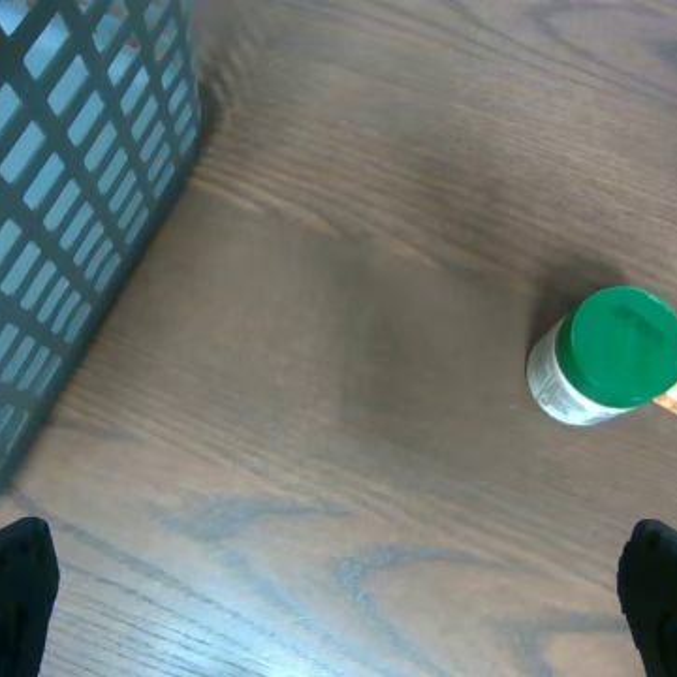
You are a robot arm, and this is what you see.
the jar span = 9 cm.
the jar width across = 6 cm.
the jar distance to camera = 33 cm.
